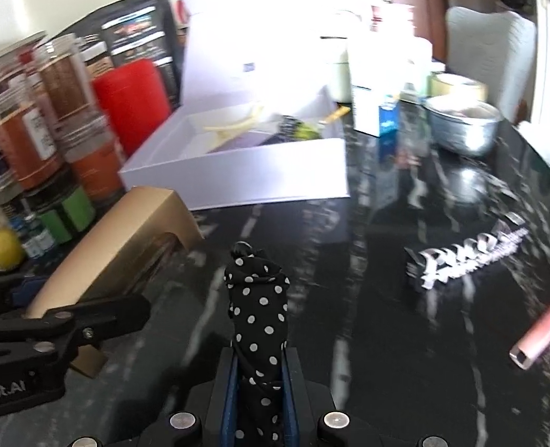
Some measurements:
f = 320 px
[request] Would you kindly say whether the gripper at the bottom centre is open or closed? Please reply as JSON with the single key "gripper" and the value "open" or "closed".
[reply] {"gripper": "closed"}
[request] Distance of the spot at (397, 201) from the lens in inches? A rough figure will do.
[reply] roughly 11 in
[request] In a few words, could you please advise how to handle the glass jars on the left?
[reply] Grip gently and keep upright
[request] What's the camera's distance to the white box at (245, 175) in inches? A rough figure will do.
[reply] roughly 12 in
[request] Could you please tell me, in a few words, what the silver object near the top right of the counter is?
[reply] A metal bowl
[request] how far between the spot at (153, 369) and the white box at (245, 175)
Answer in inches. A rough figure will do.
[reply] roughly 7 in
